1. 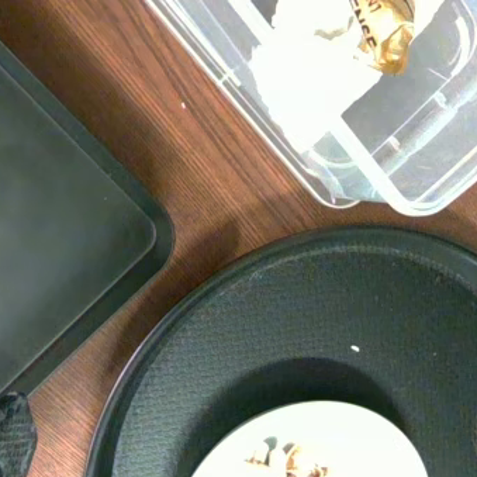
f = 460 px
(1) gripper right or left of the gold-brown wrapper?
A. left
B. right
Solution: A. left
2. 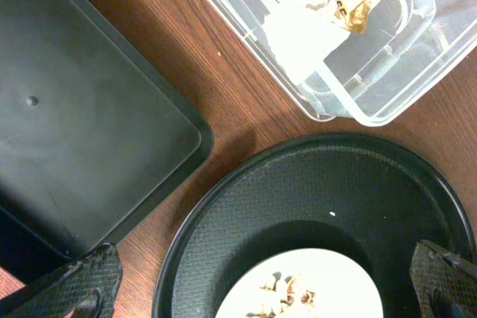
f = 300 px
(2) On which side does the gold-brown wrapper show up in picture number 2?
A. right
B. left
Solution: A. right
